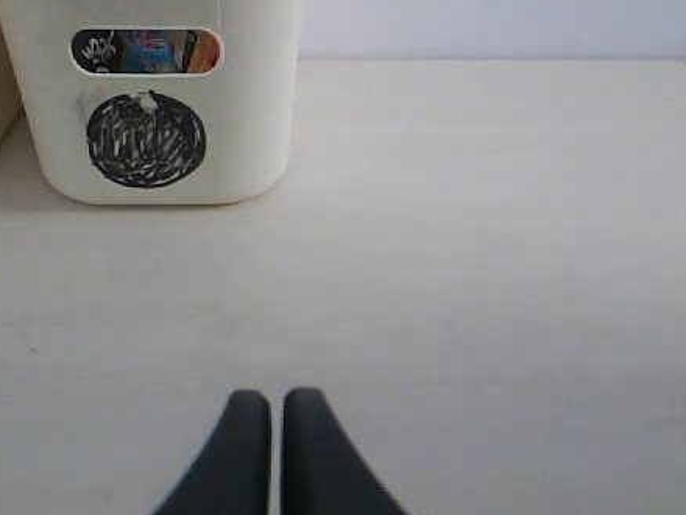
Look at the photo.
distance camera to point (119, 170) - 0.44 meters
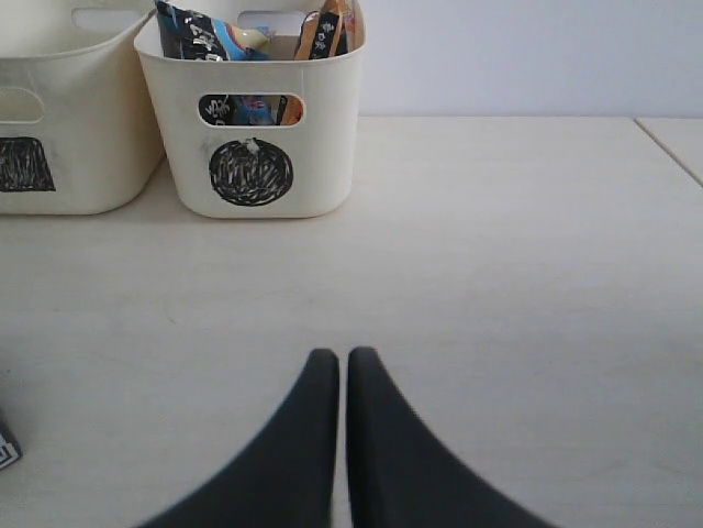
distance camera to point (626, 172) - 0.56 meters
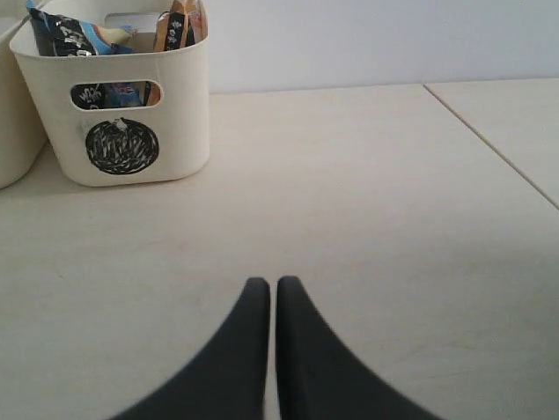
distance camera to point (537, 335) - 0.32 meters
